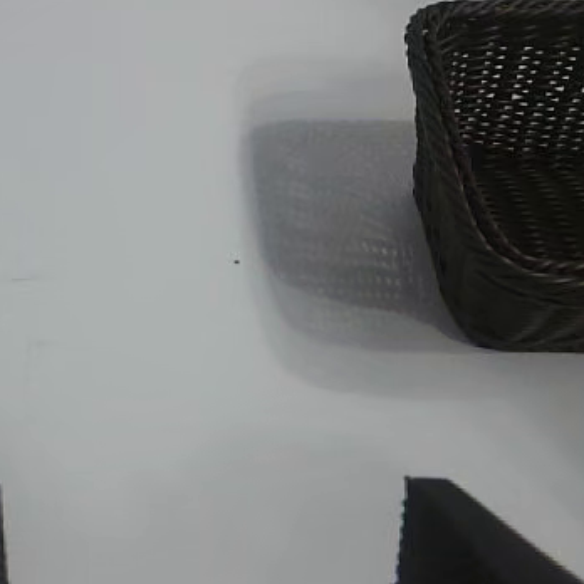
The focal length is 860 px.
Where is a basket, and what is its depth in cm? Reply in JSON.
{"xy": [578, 277], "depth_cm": 35.6}
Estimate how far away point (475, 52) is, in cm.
47.1
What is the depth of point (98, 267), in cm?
46.4
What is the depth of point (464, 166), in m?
0.40
